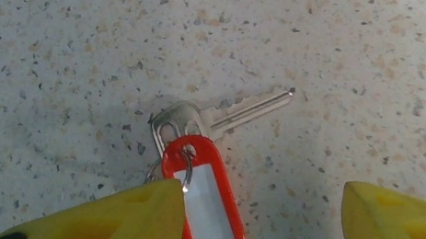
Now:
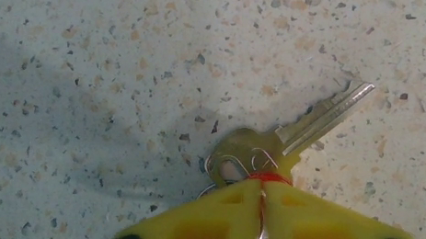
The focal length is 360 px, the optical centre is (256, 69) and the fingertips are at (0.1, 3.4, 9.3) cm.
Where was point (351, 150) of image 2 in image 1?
[254, 132]
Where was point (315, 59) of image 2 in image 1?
[226, 63]
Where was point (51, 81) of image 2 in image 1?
[19, 86]
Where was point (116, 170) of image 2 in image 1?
[70, 157]
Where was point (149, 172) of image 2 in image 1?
[97, 157]
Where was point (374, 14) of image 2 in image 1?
[270, 28]
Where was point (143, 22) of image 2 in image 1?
[95, 37]
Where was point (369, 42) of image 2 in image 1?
[266, 50]
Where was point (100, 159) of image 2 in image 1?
[58, 148]
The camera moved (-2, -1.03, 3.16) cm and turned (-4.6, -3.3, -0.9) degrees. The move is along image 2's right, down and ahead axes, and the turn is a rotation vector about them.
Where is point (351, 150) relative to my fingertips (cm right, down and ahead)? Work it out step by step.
Match in image 1: (254, 132)
Lens distortion: small
Without the rotation = (254, 132) rotated by (4.6, 3.3, 0.9) degrees = (274, 103)
Shift in x = 274 - 351 = -77 px
Pixels from centre = 274 - 256 = 18 px
Depth = (focal length · move right - pixels from centre · move ahead) / shift = (360 · (-2) - 18 · 3.16) / (-77) = (-720 - 56.88) / (-77) = -776.88 / (-77) = 10.1 cm
Right of the camera = (x - centre x) · depth / focal length = (351 - 256) · 10.1 / 360 = 2.7 cm
Down from the camera = (y - centre y) · depth / focal length = (150 - 69) · 10.1 / 360 = 2.3 cm
Offset = (right, down, depth) - fingertips = (2.7, 2.3, 10.1) - (0.1, 3.4, 9.3) = (2.6, -1.1, 0.8) cm
Would the fingertips close on that exact spot? maybe
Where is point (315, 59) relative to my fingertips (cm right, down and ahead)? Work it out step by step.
Match in image 1: (226, 63)
Lens distortion: small
Without the rotation = (226, 63) rotated by (4.6, 3.3, 0.9) degrees = (247, 34)
Shift in x = 247 - 315 = -68 px
Pixels from centre = 247 - 256 = -9 px
Depth = (focal length · move right - pixels from centre · move ahead) / shift = (360 · (-2) - (-9) · 3.16) / (-68) = (-720 - (-28.44)) / (-68) = -691.56 / (-68) = 10.2 cm
Right of the camera = (x - centre x) · depth / focal length = (315 - 256) · 10.2 / 360 = 1.7 cm
Down from the camera = (y - centre y) · depth / focal length = (59 - 69) · 10.2 / 360 = -0.3 cm
Offset = (right, down, depth) - fingertips = (1.7, -0.3, 10.2) - (0.1, 3.4, 9.3) = (1.6, -3.7, 0.9) cm
Would the fingertips close on that exact spot? no
